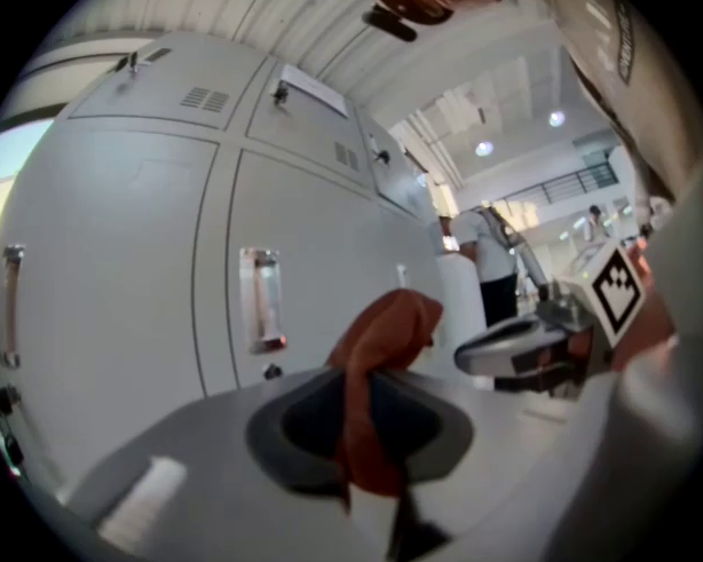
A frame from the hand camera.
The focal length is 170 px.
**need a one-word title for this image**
Gripping

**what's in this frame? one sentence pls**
A wrist-camera view of dark gripper jaws holding a reddish-brown cloth in front of large grey cabinets, with people and a second gripper-like device with a black-and-white marker off to the right.

**What distance is there between the spot at pixel 221,188 and the person near 490,262?**
145.5 cm

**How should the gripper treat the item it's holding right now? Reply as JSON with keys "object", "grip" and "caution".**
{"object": "reddish-brown cloth", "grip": "keep the jaws closed on the fabric so it doesn't slip", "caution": "keep loose fabric from snagging on the cabinet handles"}

